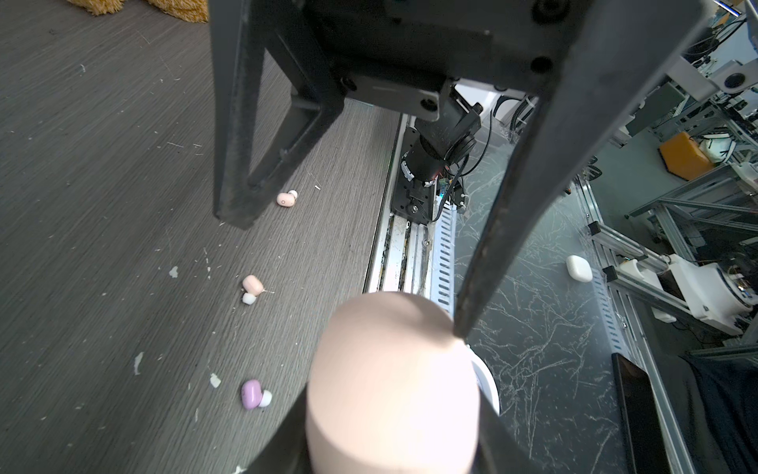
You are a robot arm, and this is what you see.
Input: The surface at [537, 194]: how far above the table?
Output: 27.9 cm
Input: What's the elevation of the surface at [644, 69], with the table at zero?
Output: 30.1 cm
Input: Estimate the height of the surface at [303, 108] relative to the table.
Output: 22.4 cm
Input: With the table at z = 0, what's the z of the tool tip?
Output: 20.9 cm
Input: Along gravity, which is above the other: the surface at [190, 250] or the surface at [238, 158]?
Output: the surface at [238, 158]
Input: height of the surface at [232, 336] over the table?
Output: 0.0 cm
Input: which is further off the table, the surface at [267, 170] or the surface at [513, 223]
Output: the surface at [513, 223]
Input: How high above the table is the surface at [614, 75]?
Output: 29.9 cm
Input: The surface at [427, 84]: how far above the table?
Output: 25.8 cm
